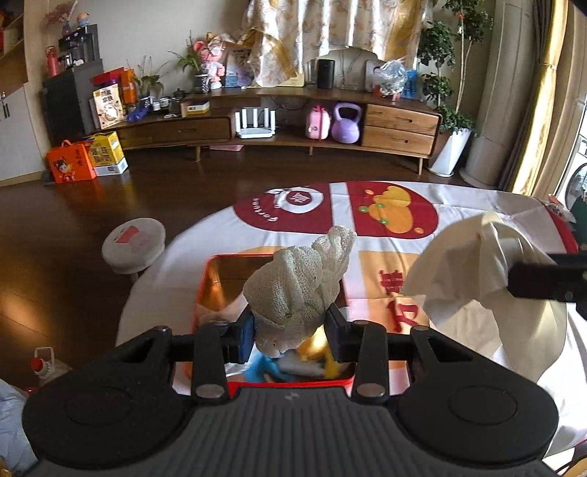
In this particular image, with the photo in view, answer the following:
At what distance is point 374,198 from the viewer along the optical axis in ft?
2.028

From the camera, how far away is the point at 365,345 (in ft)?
0.278

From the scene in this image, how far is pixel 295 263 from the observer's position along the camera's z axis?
13.9 centimetres

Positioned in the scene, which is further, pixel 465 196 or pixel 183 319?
pixel 465 196

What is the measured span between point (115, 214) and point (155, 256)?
77.7 centimetres

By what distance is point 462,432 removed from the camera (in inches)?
1.53

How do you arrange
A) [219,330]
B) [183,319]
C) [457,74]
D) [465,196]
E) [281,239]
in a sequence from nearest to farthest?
[219,330], [183,319], [281,239], [465,196], [457,74]

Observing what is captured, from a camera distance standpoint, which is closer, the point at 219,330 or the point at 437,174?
the point at 219,330

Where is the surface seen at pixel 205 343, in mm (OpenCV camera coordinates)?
(-29, 34, 87)

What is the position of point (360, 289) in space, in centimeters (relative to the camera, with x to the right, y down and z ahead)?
(11.1, 7.0, 42.1)

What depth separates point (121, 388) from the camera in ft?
0.174

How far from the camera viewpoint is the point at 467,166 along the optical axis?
70.64 inches

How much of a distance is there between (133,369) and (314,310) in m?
0.093

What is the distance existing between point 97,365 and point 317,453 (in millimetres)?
65

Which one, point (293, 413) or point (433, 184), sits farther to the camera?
point (433, 184)

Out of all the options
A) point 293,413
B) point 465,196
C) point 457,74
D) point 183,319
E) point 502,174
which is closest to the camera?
point 293,413

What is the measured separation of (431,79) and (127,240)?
207.8 centimetres

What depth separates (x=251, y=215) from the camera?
0.557m

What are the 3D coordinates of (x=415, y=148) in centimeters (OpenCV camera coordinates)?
(85.3, -65.7, 165.7)

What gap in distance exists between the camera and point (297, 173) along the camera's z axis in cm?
171.8

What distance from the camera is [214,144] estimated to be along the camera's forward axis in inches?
69.03

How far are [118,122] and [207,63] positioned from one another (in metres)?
0.800

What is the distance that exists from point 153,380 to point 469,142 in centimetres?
231.1
